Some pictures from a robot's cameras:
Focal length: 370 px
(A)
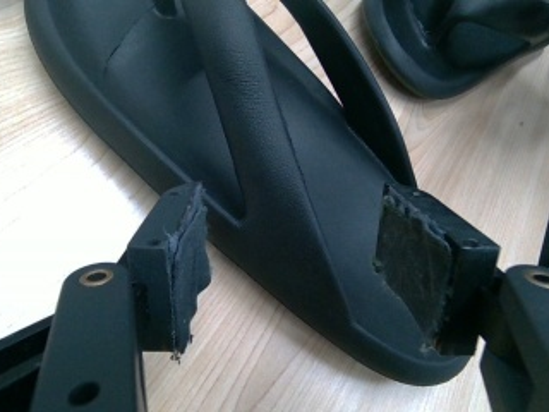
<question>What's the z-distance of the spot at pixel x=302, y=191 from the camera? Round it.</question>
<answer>14 cm.</answer>
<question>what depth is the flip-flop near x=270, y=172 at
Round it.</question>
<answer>14 cm.</answer>
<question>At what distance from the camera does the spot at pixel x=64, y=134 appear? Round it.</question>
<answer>16 cm.</answer>
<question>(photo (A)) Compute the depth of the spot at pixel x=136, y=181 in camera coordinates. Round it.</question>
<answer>17 cm.</answer>
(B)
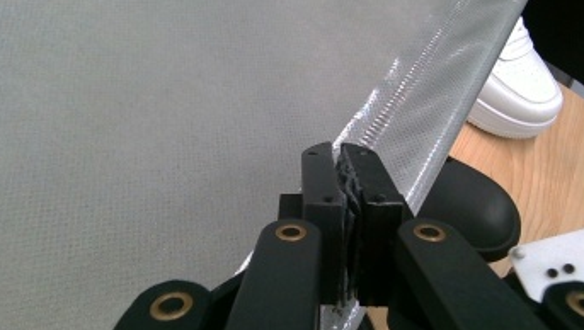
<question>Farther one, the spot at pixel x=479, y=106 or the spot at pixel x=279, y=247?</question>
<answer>The spot at pixel x=479, y=106.</answer>
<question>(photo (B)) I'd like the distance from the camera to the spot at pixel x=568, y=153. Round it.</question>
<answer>42 cm.</answer>
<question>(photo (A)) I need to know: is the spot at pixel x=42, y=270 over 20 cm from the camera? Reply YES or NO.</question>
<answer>NO.</answer>
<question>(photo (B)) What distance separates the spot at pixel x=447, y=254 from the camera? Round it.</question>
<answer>7 cm.</answer>
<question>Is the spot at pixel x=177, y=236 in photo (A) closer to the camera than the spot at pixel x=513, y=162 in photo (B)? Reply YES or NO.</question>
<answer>YES.</answer>
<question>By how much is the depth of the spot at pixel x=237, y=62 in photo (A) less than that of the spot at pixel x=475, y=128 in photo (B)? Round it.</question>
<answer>26 cm.</answer>
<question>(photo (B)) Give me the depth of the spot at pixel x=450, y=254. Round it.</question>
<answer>7 cm.</answer>
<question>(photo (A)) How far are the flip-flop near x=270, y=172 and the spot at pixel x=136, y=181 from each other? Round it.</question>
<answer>7 cm.</answer>
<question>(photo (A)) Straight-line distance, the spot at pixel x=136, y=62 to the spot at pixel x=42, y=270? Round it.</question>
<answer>10 cm.</answer>
